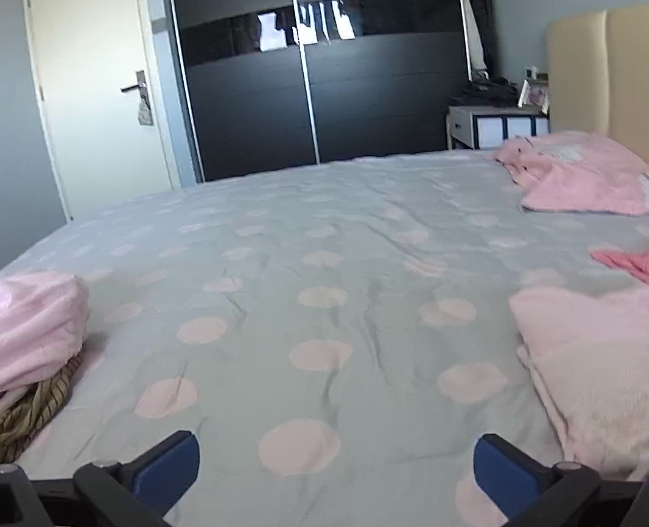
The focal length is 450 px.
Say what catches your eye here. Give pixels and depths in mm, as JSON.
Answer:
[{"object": "small bedside table", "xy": [499, 126], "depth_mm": 1691}, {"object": "striped brown garment", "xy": [24, 412], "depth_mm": 417}, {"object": "dark sliding wardrobe", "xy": [316, 53], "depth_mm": 2309}, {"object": "folded pale pink fluffy garment", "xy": [645, 370], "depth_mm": 306}, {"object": "cream door", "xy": [97, 72], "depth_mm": 2277}]

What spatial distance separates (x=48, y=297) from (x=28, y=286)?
3.2 cm

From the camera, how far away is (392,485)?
0.317 metres

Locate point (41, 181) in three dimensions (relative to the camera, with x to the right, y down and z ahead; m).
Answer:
(-1.681, -0.546, 2.333)

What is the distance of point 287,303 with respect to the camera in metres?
0.639

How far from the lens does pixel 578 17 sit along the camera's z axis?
1195 mm

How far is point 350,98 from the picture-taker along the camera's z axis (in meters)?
2.378

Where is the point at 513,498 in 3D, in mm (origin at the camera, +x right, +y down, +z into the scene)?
(46, 56, 93)

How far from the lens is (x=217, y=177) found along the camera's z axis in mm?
2565

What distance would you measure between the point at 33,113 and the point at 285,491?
2836mm

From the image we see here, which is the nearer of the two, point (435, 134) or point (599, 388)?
point (599, 388)

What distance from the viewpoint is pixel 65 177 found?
8.218ft

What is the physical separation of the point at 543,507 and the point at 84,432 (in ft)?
1.555

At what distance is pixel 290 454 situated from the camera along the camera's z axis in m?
0.363

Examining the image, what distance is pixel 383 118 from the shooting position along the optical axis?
2.397 meters

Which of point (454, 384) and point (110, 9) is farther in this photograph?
point (110, 9)

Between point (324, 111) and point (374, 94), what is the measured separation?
0.924ft

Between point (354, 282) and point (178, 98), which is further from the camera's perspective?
point (178, 98)
